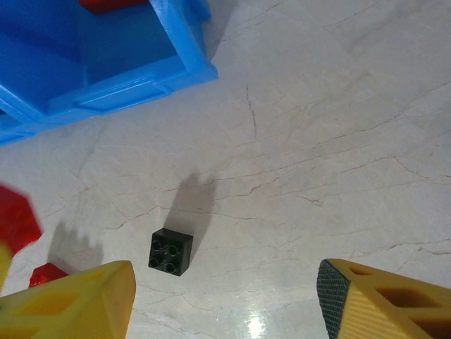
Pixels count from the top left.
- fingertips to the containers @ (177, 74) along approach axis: 0.131 metres
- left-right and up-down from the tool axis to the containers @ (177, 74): 0.033 metres to the left, then 0.048 metres up
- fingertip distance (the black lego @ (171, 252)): 0.156 metres
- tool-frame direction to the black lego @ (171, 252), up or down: down
